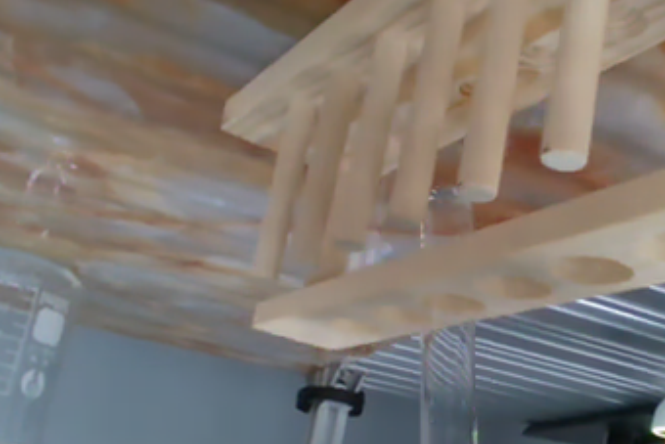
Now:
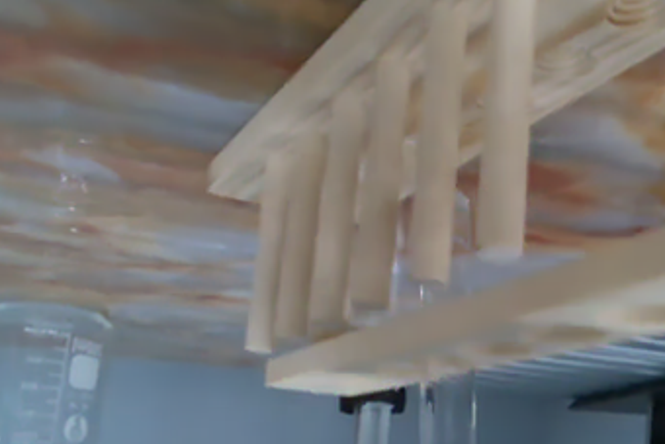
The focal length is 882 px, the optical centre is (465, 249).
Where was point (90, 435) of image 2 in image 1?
[46, 393]
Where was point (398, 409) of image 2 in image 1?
[355, 412]
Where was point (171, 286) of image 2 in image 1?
[155, 245]
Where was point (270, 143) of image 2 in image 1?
[307, 80]
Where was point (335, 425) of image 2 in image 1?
[285, 426]
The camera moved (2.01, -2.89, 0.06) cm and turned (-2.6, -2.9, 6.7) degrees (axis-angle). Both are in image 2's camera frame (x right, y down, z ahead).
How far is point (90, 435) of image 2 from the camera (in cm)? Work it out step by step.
In image 1: (46, 393)
Lens distortion: small
Corrected for the turn = (46, 393) rotated by (2.6, 2.9, -6.7) degrees = (119, 393)
Shift in y = 393 - 435 = -42 px
Pixels from centre = 393 - 249 = 144 px
Depth = (focal length * move down - pixels from centre * move ahead) / shift = (882 * (-2.89) - 144 * 0.06) / (-42) = (-2548.98 - 8.64) / (-42) = -2557.62 / (-42) = 60.9 cm
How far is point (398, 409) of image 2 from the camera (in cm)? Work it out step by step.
In image 1: (355, 412)
Lens distortion: small
Corrected for the turn = (355, 412) rotated by (2.6, 2.9, -6.7) degrees = (418, 379)
Shift in y = 379 - 409 = -30 px
Pixels from centre = 379 - 249 = 130 px
Depth = (focal length * move down - pixels from centre * move ahead) / shift = (882 * (-2.89) - 130 * 0.06) / (-30) = (-2548.98 - 7.8) / (-30) = -2556.78 / (-30) = 85.2 cm
